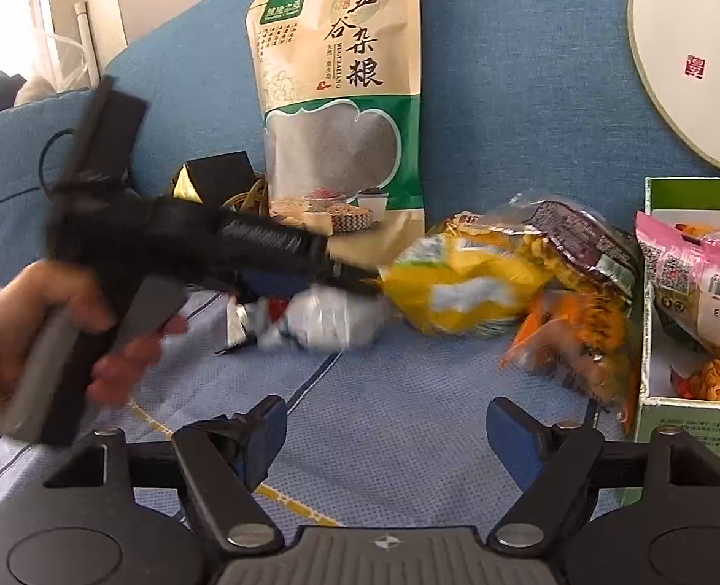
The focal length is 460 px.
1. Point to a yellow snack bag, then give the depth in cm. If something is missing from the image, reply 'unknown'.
(466,285), 25 centimetres
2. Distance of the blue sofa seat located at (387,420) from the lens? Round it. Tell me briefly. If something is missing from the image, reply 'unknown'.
About 23 centimetres.
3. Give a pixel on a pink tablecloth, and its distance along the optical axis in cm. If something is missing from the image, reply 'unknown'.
unknown
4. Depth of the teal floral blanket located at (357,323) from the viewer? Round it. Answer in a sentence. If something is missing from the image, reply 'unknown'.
unknown
